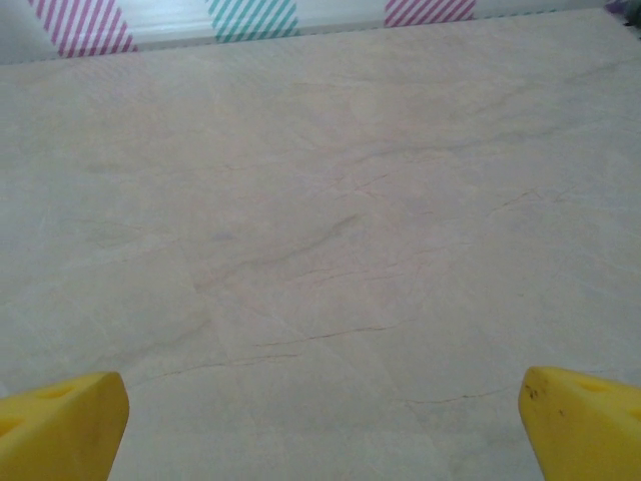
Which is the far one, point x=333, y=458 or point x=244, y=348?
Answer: Point x=244, y=348
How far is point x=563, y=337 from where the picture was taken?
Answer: 165 mm
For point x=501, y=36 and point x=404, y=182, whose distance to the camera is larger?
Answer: Point x=501, y=36
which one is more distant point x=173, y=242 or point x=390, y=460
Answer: Point x=173, y=242
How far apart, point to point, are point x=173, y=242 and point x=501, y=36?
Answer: 328 mm
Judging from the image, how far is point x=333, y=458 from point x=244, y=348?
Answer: 59 mm
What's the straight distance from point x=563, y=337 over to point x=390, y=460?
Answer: 90 mm
